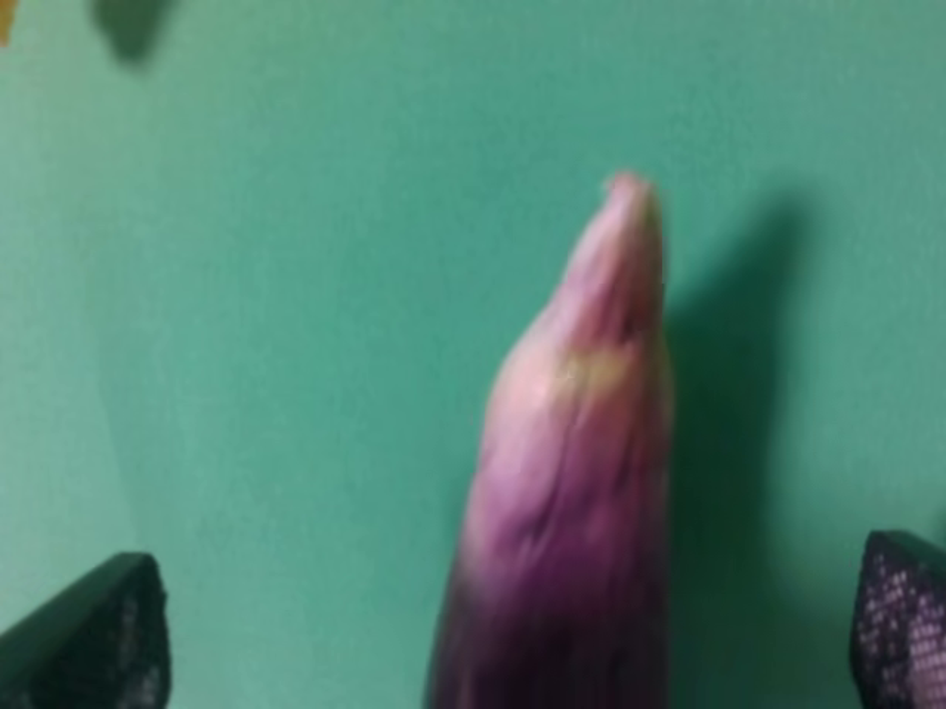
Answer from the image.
**Question:** How far does the camera sit from the eggplant near (553, 621)?
Options: 5 inches | 7 inches
**Answer:** 5 inches

